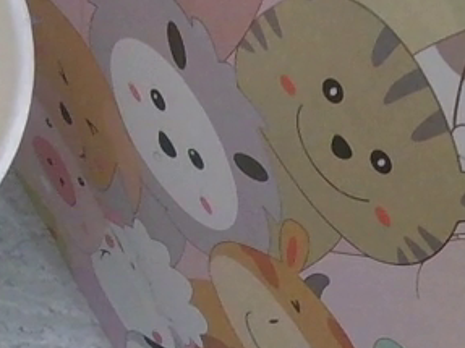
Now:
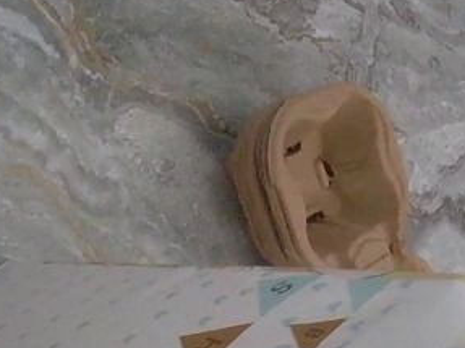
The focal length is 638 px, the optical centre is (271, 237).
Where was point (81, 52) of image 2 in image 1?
out of view
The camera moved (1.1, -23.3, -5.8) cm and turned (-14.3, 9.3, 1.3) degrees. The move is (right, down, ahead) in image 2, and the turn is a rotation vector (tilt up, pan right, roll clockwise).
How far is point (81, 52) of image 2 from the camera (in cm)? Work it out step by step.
Same point in image 1: out of view, so can't triangulate
Estimated depth: about 34.6 cm
